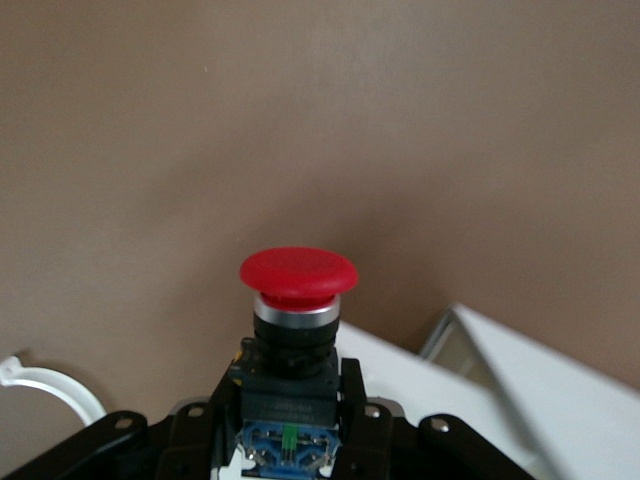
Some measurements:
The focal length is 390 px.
What is the distance between the camera and the drawer wall seen at (519, 390)? Tell me briefly.
Answer: About 0.273 meters.
Need depth of the point at (449, 378) from the camera. Tell me briefly.
Answer: The depth is 0.269 meters.
Quick check: how far is the drawer wall seen at (519, 390) from the button seen at (297, 271)? Tell me briefly.
Answer: About 0.227 meters, straight-line.
what is distance between the point at (311, 399) and the point at (449, 378)
Tell me briefly.
Answer: Around 0.173 meters.
Answer this for the image: the point at (206, 205) closer to the camera than the button seen at (297, 271)?
Answer: no
What distance is the point at (71, 271) from the camera at? Tell me briefly.
Answer: 0.428 meters, roughly.
What is the direct line distance between the point at (71, 271) and the point at (219, 47)? Tell me briefly.
Answer: 0.291 meters
